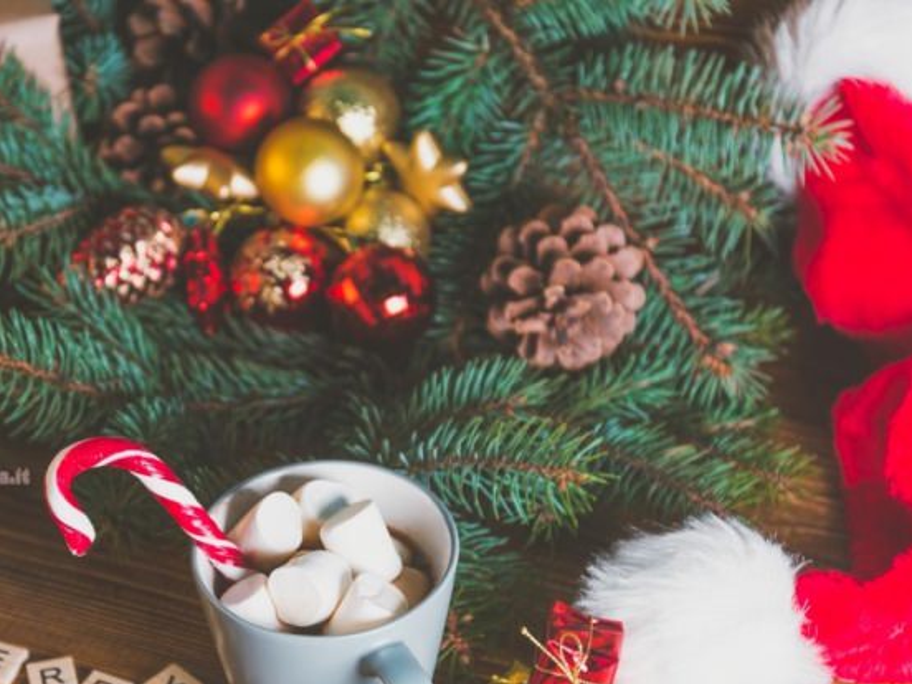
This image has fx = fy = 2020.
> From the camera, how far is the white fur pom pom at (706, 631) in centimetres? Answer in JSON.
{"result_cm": 78.8}
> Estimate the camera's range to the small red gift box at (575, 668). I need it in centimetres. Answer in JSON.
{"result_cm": 75.9}
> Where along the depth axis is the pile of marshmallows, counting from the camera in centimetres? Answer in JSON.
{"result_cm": 74.9}
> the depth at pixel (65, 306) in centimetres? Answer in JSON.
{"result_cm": 91.7}
